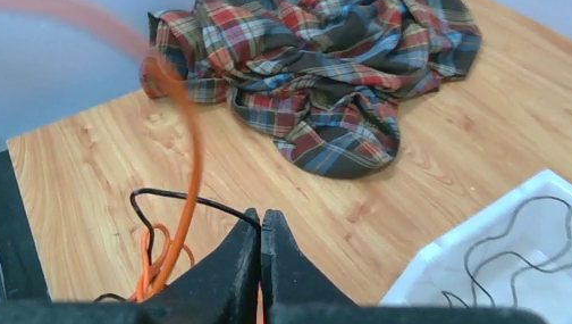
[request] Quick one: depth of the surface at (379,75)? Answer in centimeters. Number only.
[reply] 52.9
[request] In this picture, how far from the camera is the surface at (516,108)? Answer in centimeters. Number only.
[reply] 56.7
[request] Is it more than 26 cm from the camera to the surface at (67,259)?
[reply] Yes.
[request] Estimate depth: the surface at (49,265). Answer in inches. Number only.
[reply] 17.8
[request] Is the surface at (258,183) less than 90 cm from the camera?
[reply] Yes.
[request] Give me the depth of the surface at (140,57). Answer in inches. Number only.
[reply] 25.6
